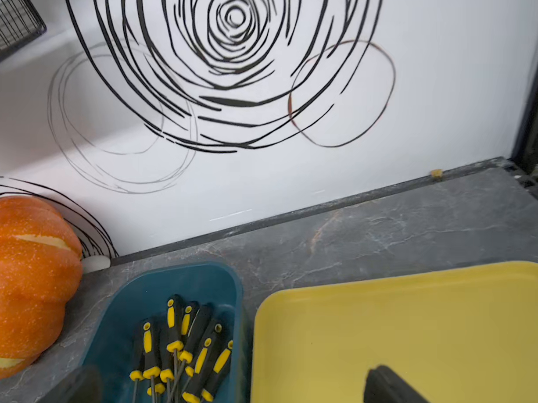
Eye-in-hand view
- Where's the teal storage box at (115, 344) relative to the claw, left or right?
[A] left
[B] right
- A
- If the hand keeps moving straight where it points, how far until the fingertips are level with the teal storage box at (115, 344)?
[A] 352 millimeters
[B] 715 millimeters
[C] 173 millimeters
- C
